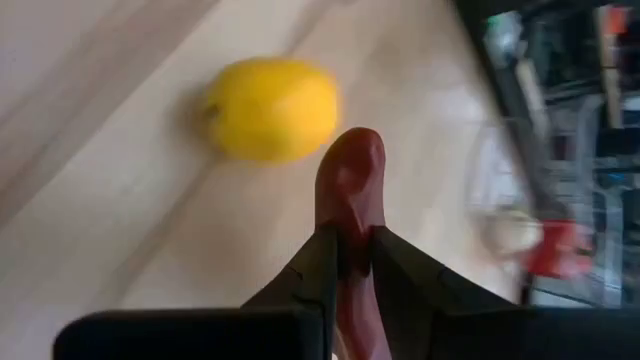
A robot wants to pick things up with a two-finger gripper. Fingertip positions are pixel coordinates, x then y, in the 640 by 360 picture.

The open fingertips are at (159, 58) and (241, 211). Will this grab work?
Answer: No

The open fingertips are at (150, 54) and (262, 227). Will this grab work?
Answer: No

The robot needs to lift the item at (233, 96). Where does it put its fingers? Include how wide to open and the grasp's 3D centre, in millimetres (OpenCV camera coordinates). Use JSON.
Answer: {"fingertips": [[261, 48], [261, 188]], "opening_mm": 68, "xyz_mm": [-30, -30, 156]}

